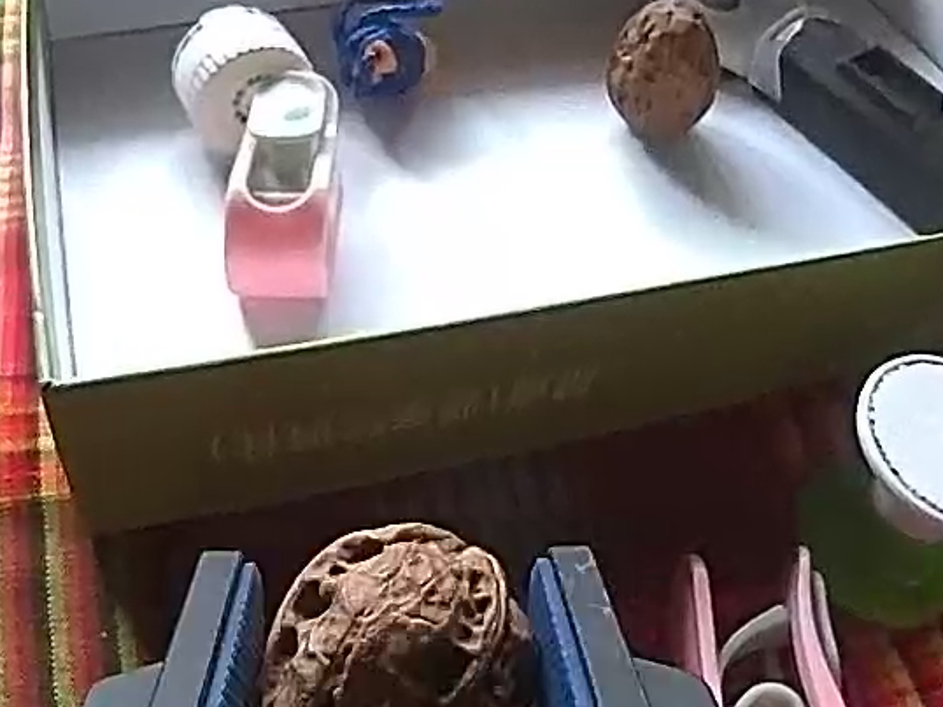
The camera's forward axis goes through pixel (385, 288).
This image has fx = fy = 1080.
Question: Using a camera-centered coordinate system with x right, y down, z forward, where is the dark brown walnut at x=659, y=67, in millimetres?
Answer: (57, -50, 221)

